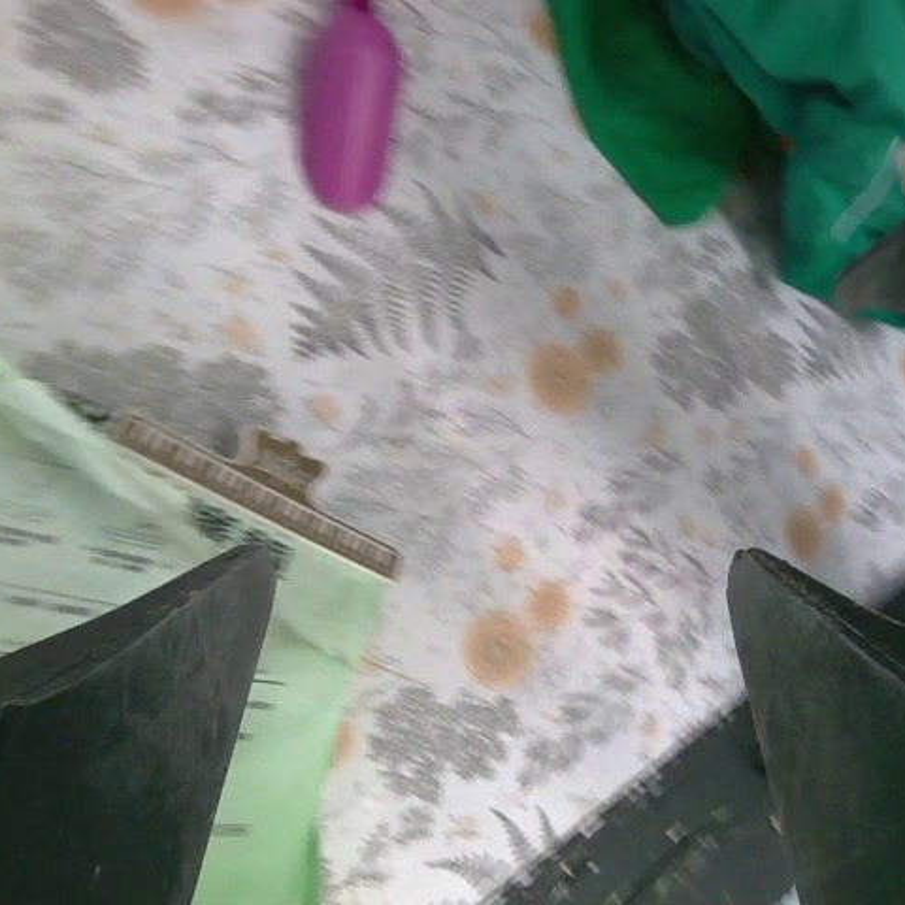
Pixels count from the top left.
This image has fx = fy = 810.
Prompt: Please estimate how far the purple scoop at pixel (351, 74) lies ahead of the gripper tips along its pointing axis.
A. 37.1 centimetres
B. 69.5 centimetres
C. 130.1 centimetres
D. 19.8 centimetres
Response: A

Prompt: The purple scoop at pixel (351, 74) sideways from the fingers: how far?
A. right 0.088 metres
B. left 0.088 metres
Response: B

